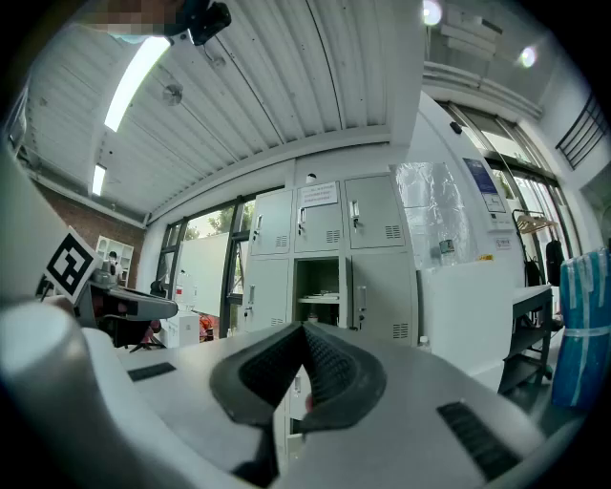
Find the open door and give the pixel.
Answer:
(350, 294)

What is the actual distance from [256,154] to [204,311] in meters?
2.28

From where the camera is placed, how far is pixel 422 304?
492 millimetres

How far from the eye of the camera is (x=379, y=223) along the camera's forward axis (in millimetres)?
649

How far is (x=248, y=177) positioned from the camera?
66.75 inches

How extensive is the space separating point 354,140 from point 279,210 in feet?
4.00

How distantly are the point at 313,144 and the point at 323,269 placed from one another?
132.7 centimetres

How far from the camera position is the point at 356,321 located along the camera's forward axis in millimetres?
558

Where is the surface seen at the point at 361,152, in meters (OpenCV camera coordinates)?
(0.591, -1.011, 1.313)

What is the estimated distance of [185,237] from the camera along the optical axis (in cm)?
232.9

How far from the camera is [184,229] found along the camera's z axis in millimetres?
2401

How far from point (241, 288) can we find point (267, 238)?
3.745 feet

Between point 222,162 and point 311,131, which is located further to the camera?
point 222,162

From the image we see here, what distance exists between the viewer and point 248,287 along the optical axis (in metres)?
0.77

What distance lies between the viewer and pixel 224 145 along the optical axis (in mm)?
1410

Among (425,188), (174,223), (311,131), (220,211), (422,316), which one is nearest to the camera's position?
(422,316)

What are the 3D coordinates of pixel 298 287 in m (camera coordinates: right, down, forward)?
(-0.038, 0.210, 0.734)

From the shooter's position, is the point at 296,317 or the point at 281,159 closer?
the point at 296,317
